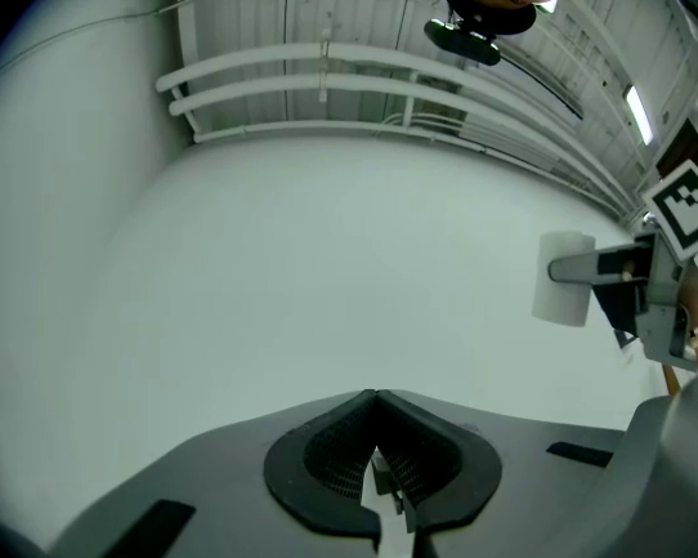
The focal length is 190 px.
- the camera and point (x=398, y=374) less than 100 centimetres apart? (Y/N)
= Y
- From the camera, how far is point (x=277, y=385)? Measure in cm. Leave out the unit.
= 65.7
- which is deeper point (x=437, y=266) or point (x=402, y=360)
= point (x=437, y=266)
